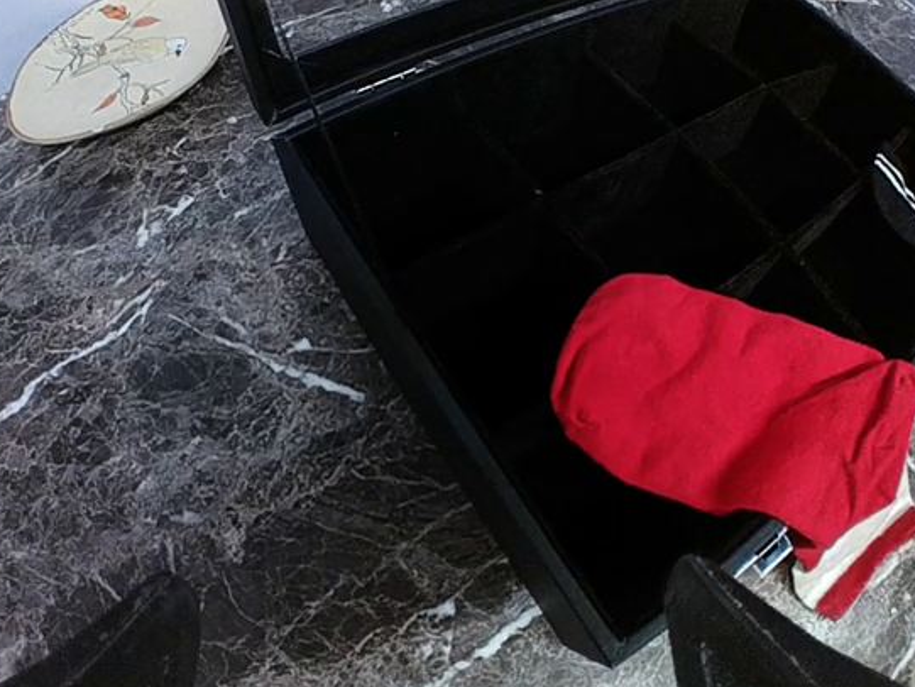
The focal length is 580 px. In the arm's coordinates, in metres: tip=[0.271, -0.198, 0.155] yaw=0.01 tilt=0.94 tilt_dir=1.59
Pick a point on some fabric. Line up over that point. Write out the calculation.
Fabric: at (717, 405)
Spot straight below the gripper: (437, 603)
Error right in the image: about 0.105 m
Error up in the image: about 0.062 m
Image right, in the arm's axes = (cos(yaw), sin(yaw)) = (cos(0.01), sin(0.01)) = (1.000, 0.010)
Image up, in the arm's axes = (-sin(yaw), cos(yaw)) = (-0.010, 1.000)
Move = error right * image right + error up * image up = 0.105 * (1.000, 0.010) + 0.062 * (-0.010, 1.000) = (0.104, 0.063) m
Target = tip + move = (0.271, -0.198) + (0.104, 0.063) = (0.375, -0.135) m
Distance to move = sqrt(0.104^2 + 0.063^2) = 0.122 m
Lined up before the move (within 0.02 m)? 0.122 >= 0.02, so no
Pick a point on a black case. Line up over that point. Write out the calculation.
Black case: at (689, 131)
Spot straight below the gripper: (437, 603)
Error right in the image: about 0.133 m
Error up in the image: about 0.207 m
Image right, in the arm's axes = (cos(yaw), sin(yaw)) = (cos(0.01), sin(0.01)) = (1.000, 0.010)
Image up, in the arm's axes = (-sin(yaw), cos(yaw)) = (-0.010, 1.000)
Move = error right * image right + error up * image up = 0.133 * (1.000, 0.010) + 0.207 * (-0.010, 1.000) = (0.131, 0.208) m
Target = tip + move = (0.271, -0.198) + (0.131, 0.208) = (0.402, 0.010) m
Distance to move = sqrt(0.131^2 + 0.208^2) = 0.246 m
Lined up before the move (within 0.02 m)? 0.246 >= 0.02, so no
